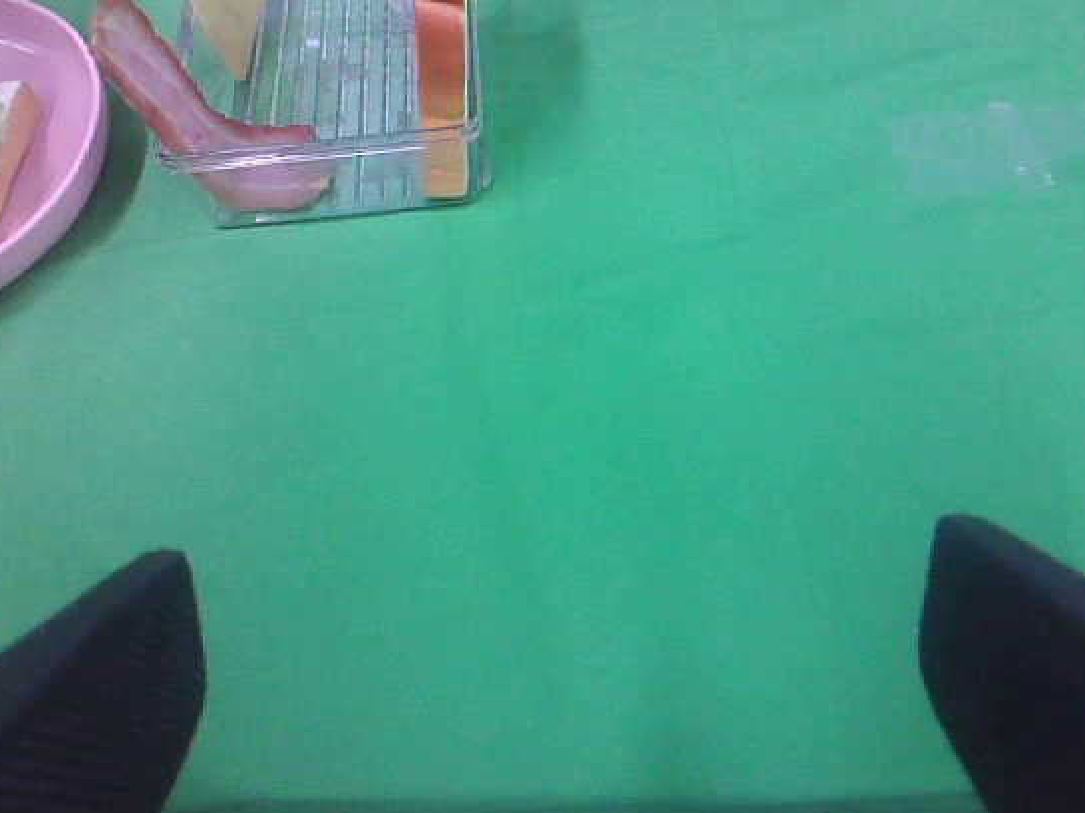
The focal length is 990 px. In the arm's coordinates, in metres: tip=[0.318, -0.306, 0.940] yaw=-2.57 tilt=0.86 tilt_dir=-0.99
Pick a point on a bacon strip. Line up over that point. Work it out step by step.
Bacon strip: at (142, 64)
Spot straight below the gripper: (534, 772)
Gap right in the image ≈ -0.151 m
Gap up in the image ≈ 0.253 m
Image right, in the arm's axes = (cos(yaw), sin(yaw)) = (cos(-2.57), sin(-2.57)) = (-0.841, -0.541)
Image up, in the arm's axes = (-sin(yaw), cos(yaw)) = (0.541, -0.841)
Move = gap right × image right + gap up × image up = -0.151 × (-0.841, -0.541) + 0.253 × (0.541, -0.841) = (0.264, -0.131) m
New position = tip + move = (0.318, -0.306) + (0.264, -0.131) = (0.582, -0.437) m
Distance to move = √(0.264² + (-0.131)²) = 0.295 m
Lined up before the move (within 0.02 m)? 0.295 ≥ 0.02, so no
